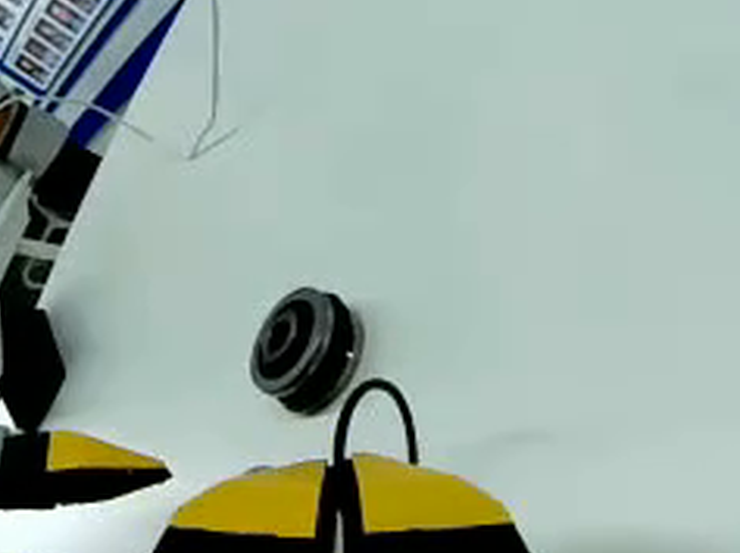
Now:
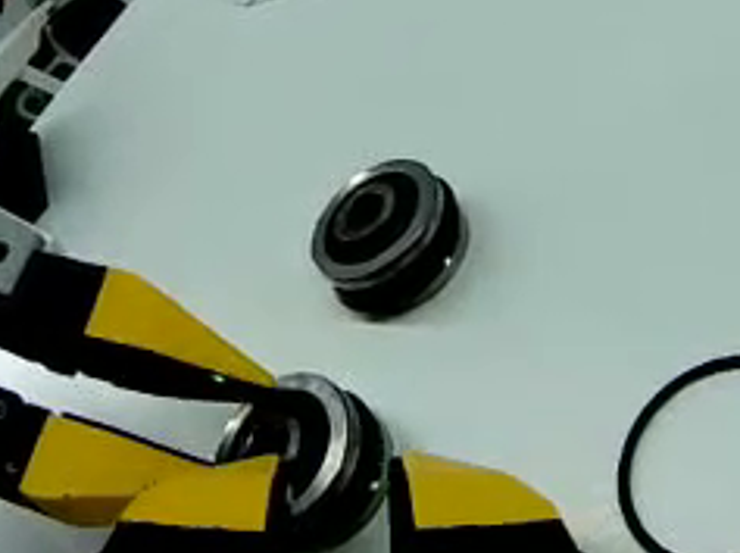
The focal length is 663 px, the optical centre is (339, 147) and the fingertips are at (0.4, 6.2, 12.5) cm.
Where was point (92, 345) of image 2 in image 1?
[59, 480]
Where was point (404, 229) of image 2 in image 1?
[306, 343]
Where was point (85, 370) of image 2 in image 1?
[62, 501]
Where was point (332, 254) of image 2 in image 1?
[263, 373]
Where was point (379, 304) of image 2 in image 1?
[307, 402]
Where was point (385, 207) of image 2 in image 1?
[291, 329]
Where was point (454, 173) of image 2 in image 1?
[350, 283]
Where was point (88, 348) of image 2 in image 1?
[57, 484]
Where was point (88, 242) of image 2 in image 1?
[104, 398]
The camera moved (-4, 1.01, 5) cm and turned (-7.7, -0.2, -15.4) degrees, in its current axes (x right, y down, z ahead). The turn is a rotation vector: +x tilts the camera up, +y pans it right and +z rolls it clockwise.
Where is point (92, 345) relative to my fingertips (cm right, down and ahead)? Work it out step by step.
In image 1: (59, 480)
Lens distortion: too large to triangulate
Depth by eye ≈ 14.3 cm
Right of the camera ≈ -5.8 cm
Down from the camera ≈ 4.7 cm
From the fingertips = (right, down, depth) - fingertips = (-5.8, 4.7, 14.3) - (0.4, 6.2, 12.5) = (-6.2, -1.5, 1.8) cm
If I closed now, would that point be between the fingertips? no
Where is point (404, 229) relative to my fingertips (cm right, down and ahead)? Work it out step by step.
In image 1: (306, 343)
Lens distortion: small
Without the rotation = (306, 343) rotated by (7.7, 0.2, 15.4) degrees = (271, 235)
Parallax in x = 271 - 404 = -133 px
Pixels from centre = 271 - 339 = -68 px
Depth = (focal length × move right - pixels from centre × move ahead) / parallax = (663 × (-4) - (-68) × 5) / (-133) = (-2652 - (-340)) / (-133) = -2312 / (-133) = 17.4 cm
Right of the camera = (x - centre x) × depth / focal length = (404 - 339) × 17.4 / 663 = 1.7 cm
Down from the camera = (y - centre y) × depth / focal length = (229 - 147) × 17.4 / 663 = 2.2 cm
From the fingertips = (right, down, depth) - fingertips = (1.7, 2.2, 17.4) - (0.4, 6.2, 12.5) = (1.3, -4.0, 4.9) cm
If I closed now, would that point be between the fingertips? no
